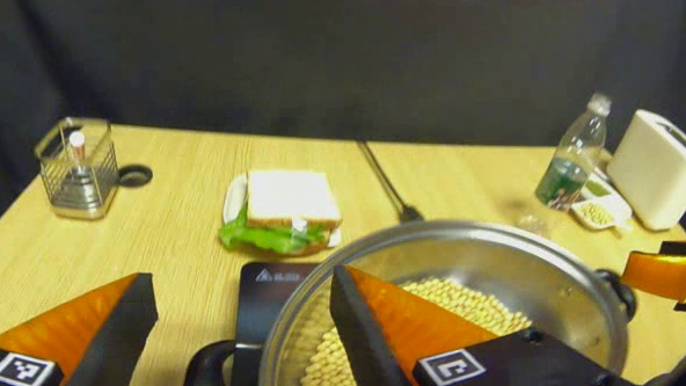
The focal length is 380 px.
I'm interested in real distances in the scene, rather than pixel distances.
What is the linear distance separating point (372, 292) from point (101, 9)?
59.2 cm

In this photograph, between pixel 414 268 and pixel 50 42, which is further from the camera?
pixel 50 42

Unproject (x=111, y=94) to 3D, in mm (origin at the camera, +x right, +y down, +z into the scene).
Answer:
(-403, -187, 536)

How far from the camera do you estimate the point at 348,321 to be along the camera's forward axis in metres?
0.134

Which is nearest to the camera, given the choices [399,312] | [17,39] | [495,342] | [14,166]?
[495,342]

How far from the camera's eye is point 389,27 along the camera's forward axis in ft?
1.779

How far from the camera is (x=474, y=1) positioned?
53.0 centimetres

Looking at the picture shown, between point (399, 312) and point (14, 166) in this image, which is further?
point (14, 166)

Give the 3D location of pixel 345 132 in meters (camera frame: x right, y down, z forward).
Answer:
(0.007, -0.131, 0.713)

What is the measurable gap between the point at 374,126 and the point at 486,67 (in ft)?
0.852

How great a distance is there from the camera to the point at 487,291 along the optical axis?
31.8 centimetres

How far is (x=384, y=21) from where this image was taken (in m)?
0.532

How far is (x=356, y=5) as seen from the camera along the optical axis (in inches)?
19.64

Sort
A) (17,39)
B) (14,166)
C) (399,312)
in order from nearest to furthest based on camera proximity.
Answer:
(399,312), (17,39), (14,166)

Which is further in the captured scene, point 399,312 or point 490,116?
point 490,116

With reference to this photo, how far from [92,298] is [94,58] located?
570mm

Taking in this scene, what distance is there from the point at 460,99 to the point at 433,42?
0.160m

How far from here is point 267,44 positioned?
0.522m

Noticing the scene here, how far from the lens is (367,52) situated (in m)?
0.575

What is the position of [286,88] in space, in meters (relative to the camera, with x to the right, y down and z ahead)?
(-0.092, -0.201, 0.601)

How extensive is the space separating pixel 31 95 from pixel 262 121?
477mm

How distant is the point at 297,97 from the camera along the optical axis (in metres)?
0.622

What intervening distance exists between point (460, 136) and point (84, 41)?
2.535ft
